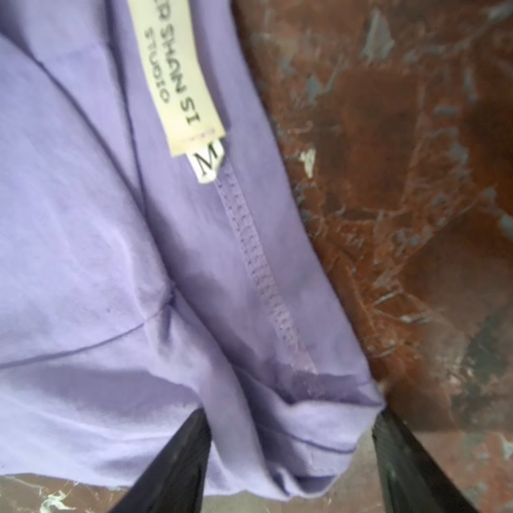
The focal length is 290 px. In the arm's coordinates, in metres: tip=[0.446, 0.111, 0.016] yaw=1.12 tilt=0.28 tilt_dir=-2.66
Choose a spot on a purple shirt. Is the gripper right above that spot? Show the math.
Purple shirt: pixel (107, 294)
Where the gripper would land: (286, 421)
Gap right in the picture ~ -0.055 m
Gap up in the picture ~ 0.039 m
Picture right, in the arm's axes = (cos(yaw), sin(yaw)) = (cos(1.12), sin(1.12)) = (0.436, 0.900)
Picture up, in the arm's axes = (-sin(yaw), cos(yaw)) = (-0.900, 0.436)
Move = gap right * picture right + gap up * picture up = -0.055 * (0.436, 0.900) + 0.039 * (-0.900, 0.436) = (-0.059, -0.032) m
New position = tip + move = (0.446, 0.111) + (-0.059, -0.032) = (0.387, 0.079) m
Distance to move = sqrt((-0.059)**2 + (-0.032)**2) = 0.067 m
Lined up (within 0.02 m)? 0.067 >= 0.02, so no
